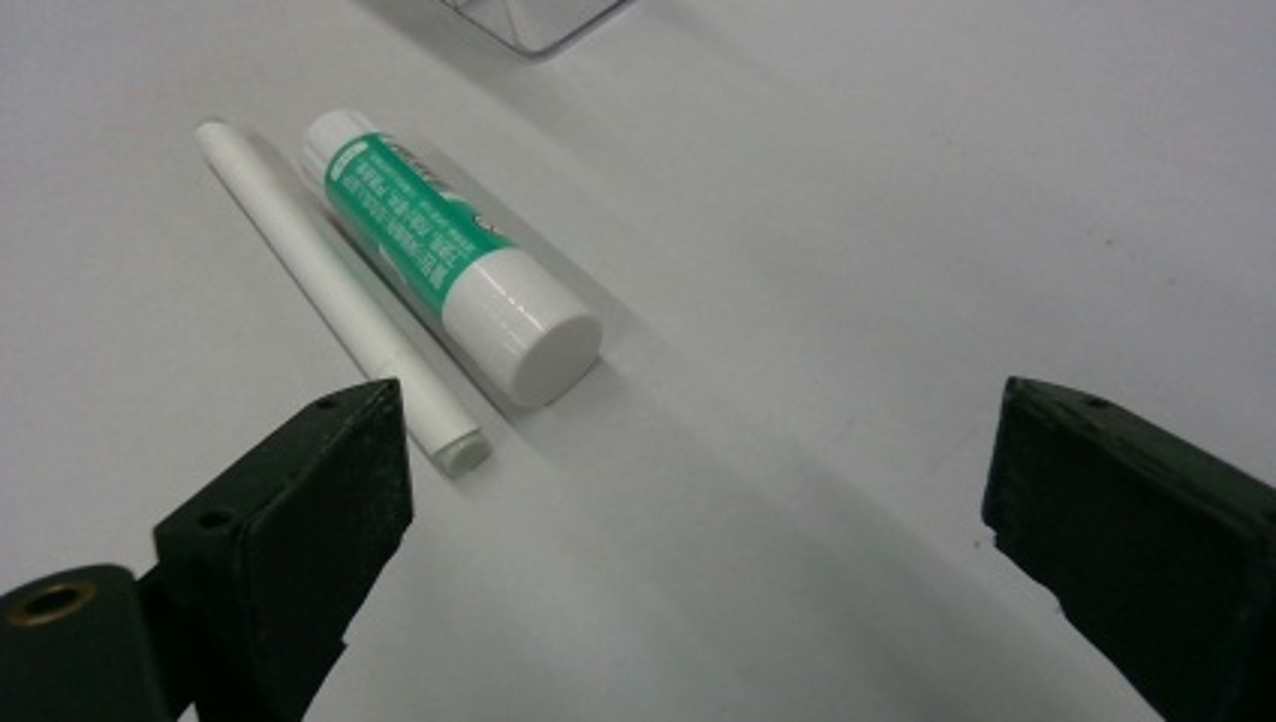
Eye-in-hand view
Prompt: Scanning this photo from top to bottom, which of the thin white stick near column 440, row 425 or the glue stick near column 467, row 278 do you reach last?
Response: the thin white stick

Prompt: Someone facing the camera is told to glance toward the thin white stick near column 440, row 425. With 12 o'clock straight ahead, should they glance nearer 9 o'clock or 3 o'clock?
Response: 3 o'clock

